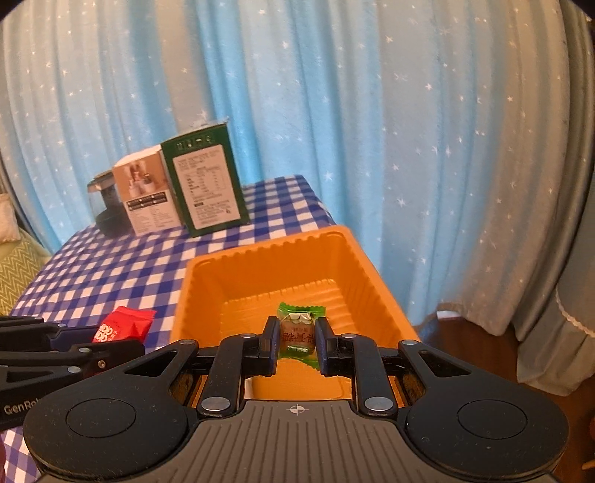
Input: Between the green-wrapped candy at (299,328) and the spot at pixel (417,129), how far is it? Reply in plain English.
Output: The distance separating the spot at pixel (417,129) and the green-wrapped candy at (299,328) is roughly 71.9 cm.
Input: Could you estimate how far the green-wrapped candy at (299,328) is from the camera? Reply in plain English.
Output: The distance between the lens and the green-wrapped candy at (299,328) is 13.6 cm.
Input: Estimate how far from the lens the spot at pixel (417,129) is. Reply in plain English.
Output: From the viewpoint of this photo, the spot at pixel (417,129) is 64.9 cm away.
Input: distance from camera to the spot at pixel (378,290)? Reply in plain English.
Output: The depth of the spot at pixel (378,290) is 25.3 cm.
Input: Check the photo: how much farther is the spot at pixel (163,259) than the spot at pixel (217,254)? Reply in plain English.
Output: In this image, the spot at pixel (163,259) is behind the spot at pixel (217,254) by roughly 13.0 cm.
Input: Which is the more faraway one, the spot at pixel (473,216) or the spot at pixel (208,271)? Reply in plain English.
Output: Of the spot at pixel (473,216) and the spot at pixel (208,271), the more remote from the camera is the spot at pixel (473,216).
Input: From the camera, how far is the spot at pixel (375,222)? Reply in plain English.
Output: The spot at pixel (375,222) appears at a camera distance of 86.4 cm.
